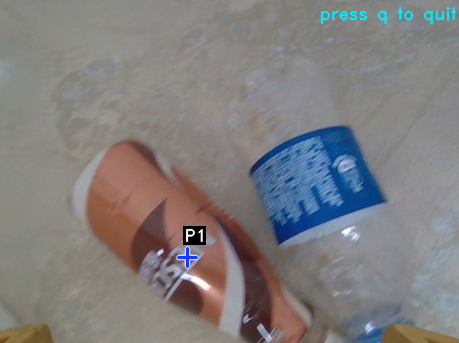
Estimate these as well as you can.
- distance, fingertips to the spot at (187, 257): 3.3 in.
